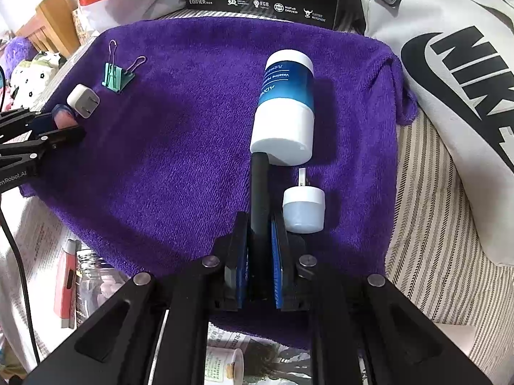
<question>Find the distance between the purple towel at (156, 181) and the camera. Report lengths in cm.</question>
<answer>approximately 14.3cm</answer>
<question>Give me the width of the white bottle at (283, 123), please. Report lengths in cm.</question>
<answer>approximately 3.3cm</answer>
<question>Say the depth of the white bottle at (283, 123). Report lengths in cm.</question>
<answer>approximately 11.4cm</answer>
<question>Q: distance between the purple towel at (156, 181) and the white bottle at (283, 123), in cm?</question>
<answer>approximately 9.6cm</answer>
